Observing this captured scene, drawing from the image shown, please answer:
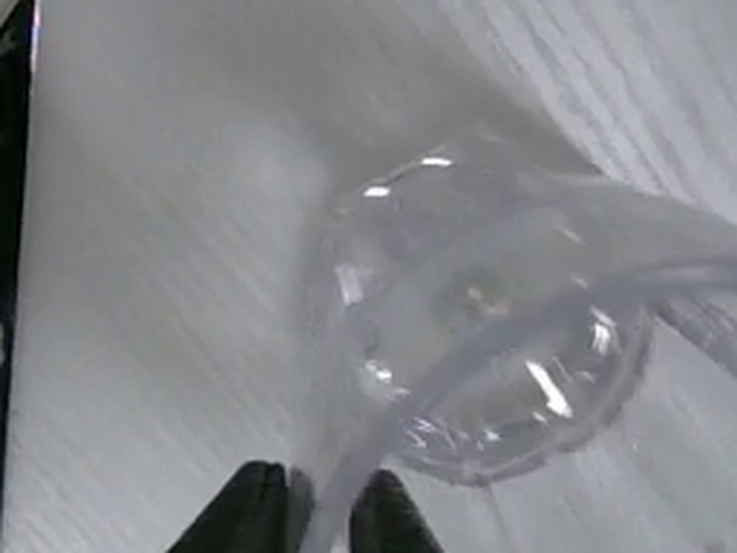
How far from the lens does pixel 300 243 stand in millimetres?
193

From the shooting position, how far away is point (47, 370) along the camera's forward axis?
19.3 centimetres

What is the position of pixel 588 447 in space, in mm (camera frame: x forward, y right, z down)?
(205, 40, 31)

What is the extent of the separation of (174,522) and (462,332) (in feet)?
0.219

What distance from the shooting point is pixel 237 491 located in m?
0.129

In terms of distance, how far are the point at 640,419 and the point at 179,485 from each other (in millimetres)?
85

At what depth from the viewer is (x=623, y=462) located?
207mm

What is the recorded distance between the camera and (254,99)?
184mm

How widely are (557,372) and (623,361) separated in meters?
0.012

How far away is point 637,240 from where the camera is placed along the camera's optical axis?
196 millimetres

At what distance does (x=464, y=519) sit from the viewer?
8.00 inches

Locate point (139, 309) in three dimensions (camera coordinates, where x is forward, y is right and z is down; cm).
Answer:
(19.2, -3.9, 0.6)

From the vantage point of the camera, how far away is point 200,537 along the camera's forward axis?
0.367ft

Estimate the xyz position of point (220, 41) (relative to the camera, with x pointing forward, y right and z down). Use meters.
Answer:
(0.181, -0.023, -0.037)

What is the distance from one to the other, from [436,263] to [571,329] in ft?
0.085

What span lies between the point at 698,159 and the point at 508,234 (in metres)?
0.037

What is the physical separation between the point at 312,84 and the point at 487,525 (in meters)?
0.085

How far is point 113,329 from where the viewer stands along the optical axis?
0.633ft
